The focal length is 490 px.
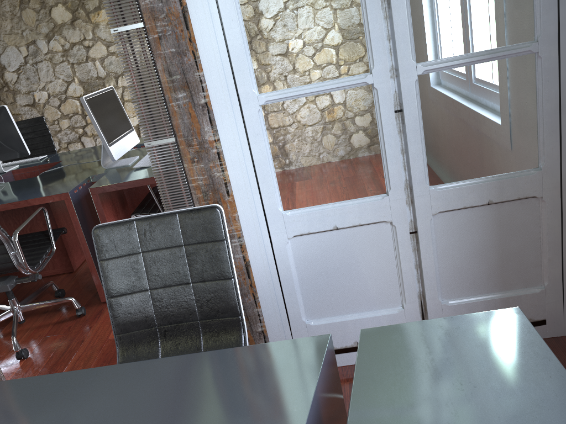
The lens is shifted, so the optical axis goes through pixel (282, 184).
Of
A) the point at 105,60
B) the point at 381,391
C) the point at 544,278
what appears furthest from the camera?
the point at 105,60

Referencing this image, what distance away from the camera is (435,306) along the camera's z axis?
77.0 inches

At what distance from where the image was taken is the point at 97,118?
9.57 ft

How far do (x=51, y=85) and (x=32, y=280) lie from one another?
259 cm

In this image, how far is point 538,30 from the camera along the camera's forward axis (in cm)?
161

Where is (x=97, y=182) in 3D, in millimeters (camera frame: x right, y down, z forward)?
(-1086, -13, 2858)

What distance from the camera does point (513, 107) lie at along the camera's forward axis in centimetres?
170

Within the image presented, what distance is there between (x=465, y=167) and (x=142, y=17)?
1.25 meters

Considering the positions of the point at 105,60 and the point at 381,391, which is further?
the point at 105,60

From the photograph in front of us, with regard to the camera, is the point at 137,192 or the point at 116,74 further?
the point at 116,74

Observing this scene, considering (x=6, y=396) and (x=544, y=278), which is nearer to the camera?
(x=6, y=396)

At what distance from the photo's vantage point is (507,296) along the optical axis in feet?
6.33

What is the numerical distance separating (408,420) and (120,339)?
997mm

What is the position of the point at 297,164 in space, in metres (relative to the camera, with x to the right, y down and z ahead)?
(0.05, -0.07, 1.80)

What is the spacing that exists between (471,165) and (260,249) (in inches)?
33.3

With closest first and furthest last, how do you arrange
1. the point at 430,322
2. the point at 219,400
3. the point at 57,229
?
the point at 219,400, the point at 430,322, the point at 57,229

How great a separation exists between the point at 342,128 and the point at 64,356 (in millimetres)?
1908

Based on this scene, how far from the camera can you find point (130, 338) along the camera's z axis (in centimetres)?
157

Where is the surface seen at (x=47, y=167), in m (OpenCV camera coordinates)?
(-1.80, -0.13, 3.74)

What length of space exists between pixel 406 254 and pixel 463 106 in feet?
1.94

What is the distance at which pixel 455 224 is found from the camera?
1855mm

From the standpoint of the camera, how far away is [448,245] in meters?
1.89

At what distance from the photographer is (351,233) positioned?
188 centimetres
